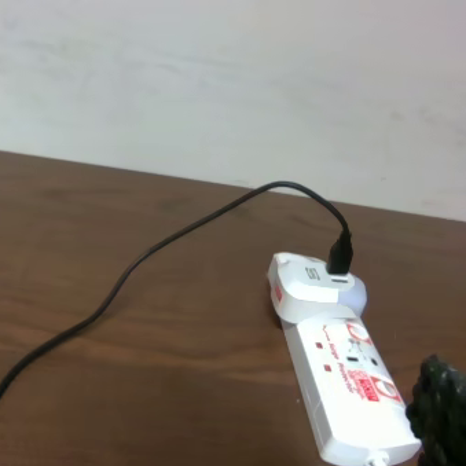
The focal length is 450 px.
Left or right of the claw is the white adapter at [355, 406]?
Right
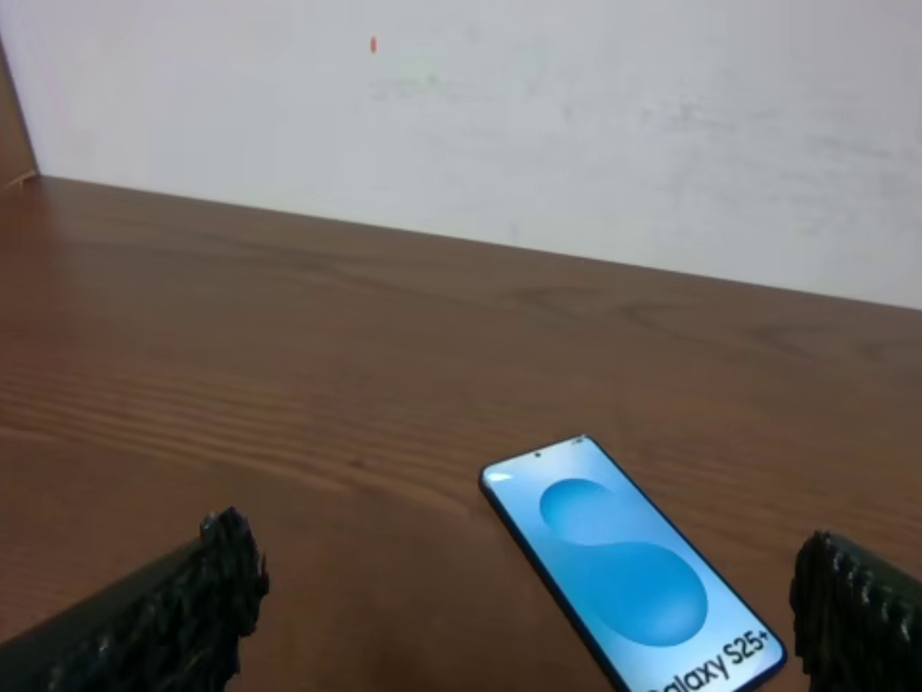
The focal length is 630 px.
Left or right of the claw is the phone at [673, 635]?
Right
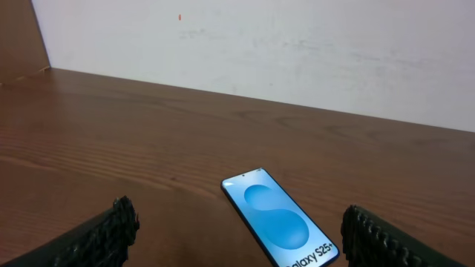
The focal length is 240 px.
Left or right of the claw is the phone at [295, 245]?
Right
